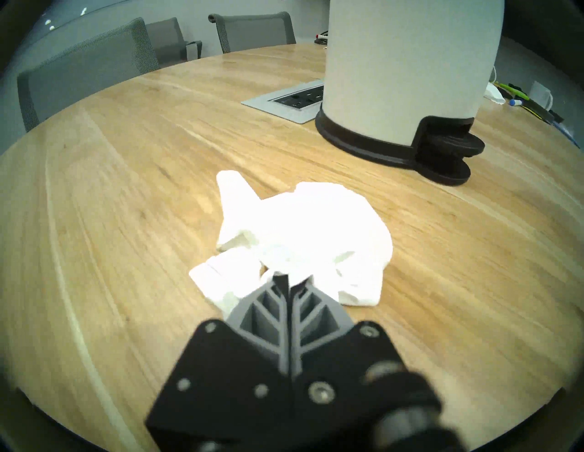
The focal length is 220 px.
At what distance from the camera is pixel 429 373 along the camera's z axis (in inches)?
3.53

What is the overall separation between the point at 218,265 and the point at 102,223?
11.0 cm

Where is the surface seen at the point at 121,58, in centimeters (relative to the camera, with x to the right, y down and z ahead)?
(-50.3, -49.4, 52.1)

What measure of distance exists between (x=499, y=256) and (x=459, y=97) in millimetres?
130

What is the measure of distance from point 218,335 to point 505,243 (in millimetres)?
201

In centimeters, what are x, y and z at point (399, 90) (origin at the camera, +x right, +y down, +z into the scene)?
(8.9, -10.9, 16.5)

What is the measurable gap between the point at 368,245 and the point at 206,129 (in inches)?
9.13

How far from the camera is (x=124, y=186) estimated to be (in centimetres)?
18.1

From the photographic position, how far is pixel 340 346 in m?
0.061

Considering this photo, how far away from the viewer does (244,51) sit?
737 millimetres

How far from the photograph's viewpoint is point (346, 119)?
0.690 ft

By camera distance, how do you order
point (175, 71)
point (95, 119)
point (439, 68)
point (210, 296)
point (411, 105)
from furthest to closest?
1. point (175, 71)
2. point (95, 119)
3. point (411, 105)
4. point (439, 68)
5. point (210, 296)

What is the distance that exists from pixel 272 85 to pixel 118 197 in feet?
1.103

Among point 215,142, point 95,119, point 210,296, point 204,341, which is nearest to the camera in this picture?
point 204,341

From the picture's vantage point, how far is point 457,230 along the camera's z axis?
0.151 metres

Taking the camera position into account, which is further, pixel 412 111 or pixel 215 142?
pixel 215 142

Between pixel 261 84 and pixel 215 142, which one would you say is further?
pixel 261 84

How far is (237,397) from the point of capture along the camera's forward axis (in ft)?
0.157

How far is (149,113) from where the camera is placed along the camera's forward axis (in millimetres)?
304

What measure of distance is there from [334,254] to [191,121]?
266 millimetres

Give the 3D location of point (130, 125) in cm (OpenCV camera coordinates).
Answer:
(-22.5, -14.0, 27.8)

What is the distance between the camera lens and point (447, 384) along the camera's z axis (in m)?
0.086

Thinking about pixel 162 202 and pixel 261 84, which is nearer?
pixel 162 202
